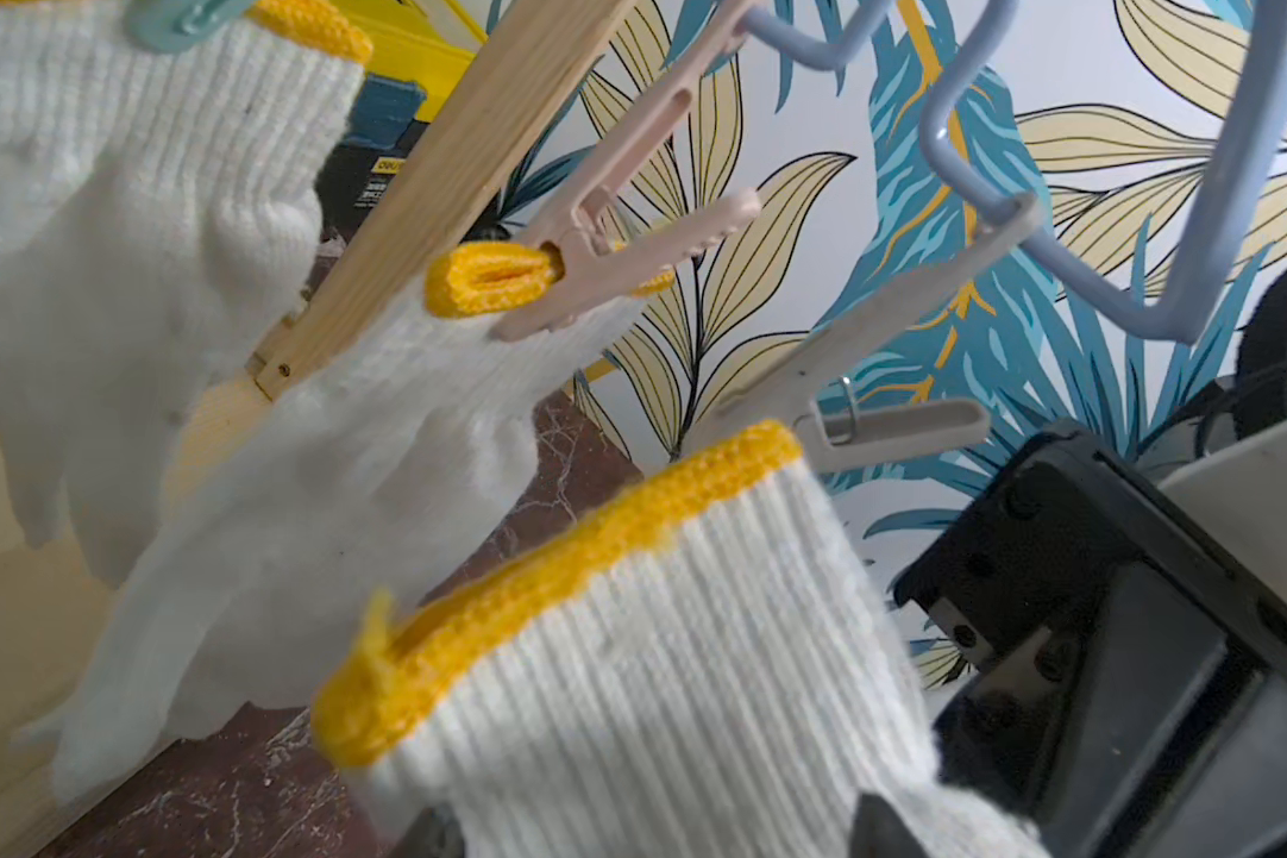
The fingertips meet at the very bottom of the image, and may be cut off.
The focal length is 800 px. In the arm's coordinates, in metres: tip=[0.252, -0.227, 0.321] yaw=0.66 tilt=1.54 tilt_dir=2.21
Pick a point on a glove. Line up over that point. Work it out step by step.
Glove: at (648, 707)
Spot straight below the gripper: (624, 849)
Gap right in the image ≈ -0.005 m (measured parallel to the ground, though from here the point appears right of the landing spot)
Gap up in the image ≈ 0.010 m
Image right, in the arm's axes = (cos(yaw), sin(yaw)) = (cos(0.66), sin(0.66)) = (0.790, 0.613)
Image up, in the arm's axes = (-sin(yaw), cos(yaw)) = (-0.613, 0.790)
Move = gap right · image right + gap up · image up = -0.005 · (0.790, 0.613) + 0.010 · (-0.613, 0.790) = (-0.010, 0.005) m
New position = tip + move = (0.252, -0.227) + (-0.010, 0.005) = (0.242, -0.222) m
Length of the move = √((-0.010)² + 0.005²) = 0.011 m
Lined up before the move (within 0.02 m)? 0.011 < 0.02, so yes
